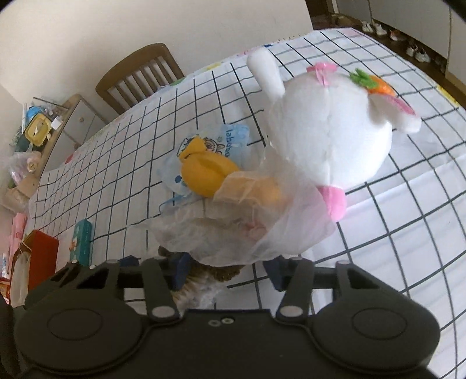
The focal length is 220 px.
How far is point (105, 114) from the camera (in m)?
1.04
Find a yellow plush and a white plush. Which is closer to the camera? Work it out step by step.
Yellow plush: pixel (204, 169), depth ≈ 19.3 cm
White plush: pixel (332, 131), depth ≈ 12.1 cm
Comparison: 12.1 < 19.3
Closer: white plush
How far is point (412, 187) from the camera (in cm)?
13.8
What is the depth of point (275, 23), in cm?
81.5
